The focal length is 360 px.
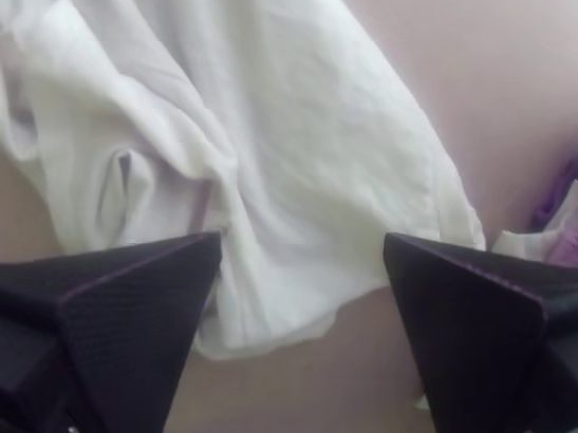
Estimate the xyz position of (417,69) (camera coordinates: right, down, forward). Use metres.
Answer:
(0.071, -0.079, 0.179)

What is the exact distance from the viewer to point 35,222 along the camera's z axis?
198 millimetres

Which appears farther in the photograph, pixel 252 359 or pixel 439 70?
pixel 252 359

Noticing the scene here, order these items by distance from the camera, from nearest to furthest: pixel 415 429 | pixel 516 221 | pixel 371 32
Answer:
pixel 371 32
pixel 516 221
pixel 415 429

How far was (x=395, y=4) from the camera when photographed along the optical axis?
169mm

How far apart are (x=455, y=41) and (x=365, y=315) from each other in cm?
17.3

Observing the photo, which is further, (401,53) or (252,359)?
(252,359)

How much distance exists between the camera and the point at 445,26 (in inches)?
6.79

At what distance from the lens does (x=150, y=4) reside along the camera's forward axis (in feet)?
0.458

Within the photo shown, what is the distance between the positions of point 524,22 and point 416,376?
0.253 m

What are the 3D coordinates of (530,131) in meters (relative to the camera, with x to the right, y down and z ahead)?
(0.154, -0.048, 0.190)

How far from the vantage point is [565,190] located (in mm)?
185

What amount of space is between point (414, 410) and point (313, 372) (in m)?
0.096

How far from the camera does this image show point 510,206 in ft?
0.663

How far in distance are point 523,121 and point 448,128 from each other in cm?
5.7

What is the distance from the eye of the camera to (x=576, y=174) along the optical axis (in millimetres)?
182

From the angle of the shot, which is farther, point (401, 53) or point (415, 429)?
point (415, 429)

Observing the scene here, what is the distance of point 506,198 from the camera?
20.0 centimetres

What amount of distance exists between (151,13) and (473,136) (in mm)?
187

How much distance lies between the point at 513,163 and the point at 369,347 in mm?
149

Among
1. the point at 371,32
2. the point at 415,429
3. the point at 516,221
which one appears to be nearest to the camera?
the point at 371,32

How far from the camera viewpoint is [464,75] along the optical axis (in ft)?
0.591

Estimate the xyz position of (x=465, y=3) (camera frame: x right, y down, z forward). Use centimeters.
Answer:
(10.5, -12.2, 16.8)
